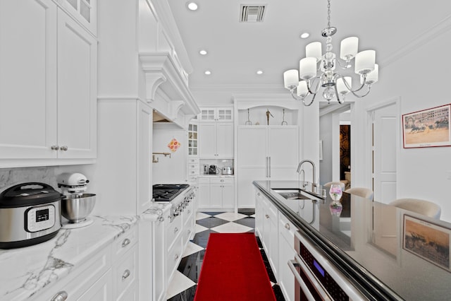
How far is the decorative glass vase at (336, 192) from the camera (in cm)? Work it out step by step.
Opposite edges: (336, 183), (336, 201)
True span: about 15.0 cm
Apparent span = 201 - 183 = 18 px
Focal length: about 230 px
Depth = focal length * true span / apparent span = 230 * 15.0 / 18 = 191.7 cm
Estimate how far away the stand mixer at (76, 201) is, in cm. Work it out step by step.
Opposite edges: (76, 172), (76, 223)
True span: about 31.2 cm
Apparent span = 223 - 172 = 51 px
Depth = focal length * true span / apparent span = 230 * 31.2 / 51 = 140.7 cm
